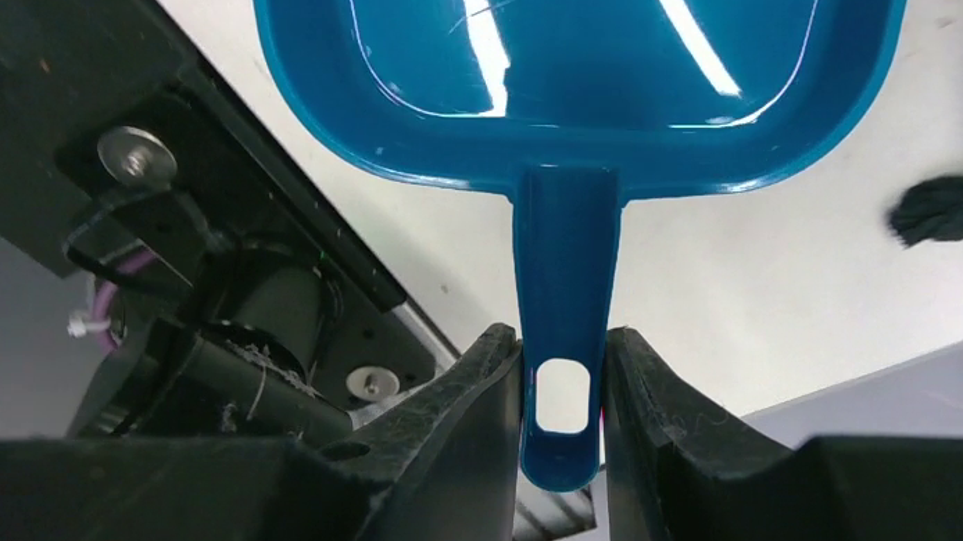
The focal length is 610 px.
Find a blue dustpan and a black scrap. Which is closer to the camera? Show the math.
Blue dustpan: pixel (586, 42), depth ≈ 12.3 cm
Black scrap: pixel (948, 207), depth ≈ 29.8 cm
Depths: 12.3 < 29.8
Answer: blue dustpan
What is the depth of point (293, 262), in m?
0.27
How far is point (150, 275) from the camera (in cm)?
29.8
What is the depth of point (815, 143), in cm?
11.4
